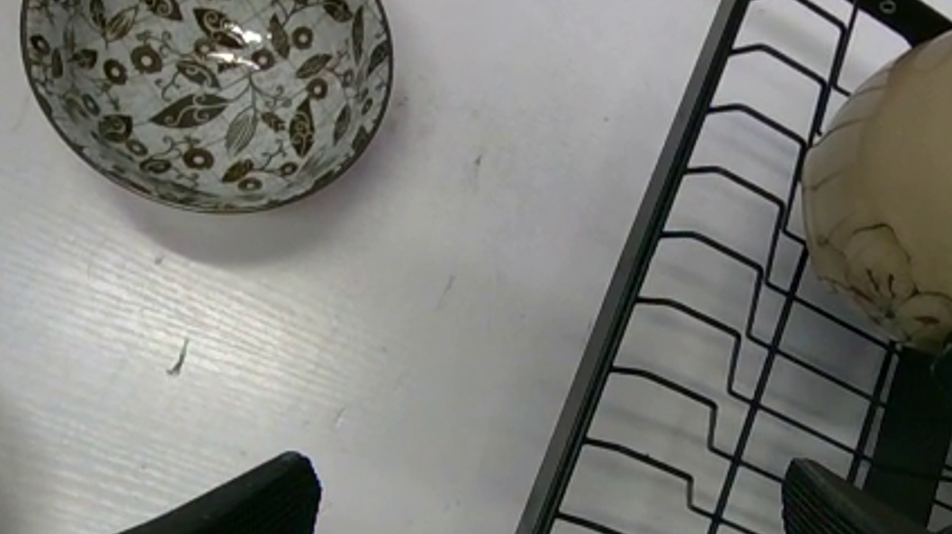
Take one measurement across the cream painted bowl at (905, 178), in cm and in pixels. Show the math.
True size ≈ 8.8 cm
Edges: (892, 65), (919, 346)
Size in pixels = √((919 - 892)² + (346 - 65)²) = 282 px
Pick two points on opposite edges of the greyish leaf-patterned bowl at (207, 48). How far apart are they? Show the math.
True size ≈ 11.7 cm
Edges: (23, 45), (391, 45)
Size in pixels = 391 - 23 = 368 px
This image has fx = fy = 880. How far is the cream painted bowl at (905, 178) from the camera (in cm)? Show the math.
Distance = focal length × true size / size in pixels = 880 × 8.8 / 282 = 27.5 cm
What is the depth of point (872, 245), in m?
0.266
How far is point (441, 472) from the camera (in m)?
0.363
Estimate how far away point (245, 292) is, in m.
0.345
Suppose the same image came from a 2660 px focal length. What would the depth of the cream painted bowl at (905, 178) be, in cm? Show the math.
Distance = focal length × true size / size in pixels = 2660 × 8.8 / 282 = 83.0 cm
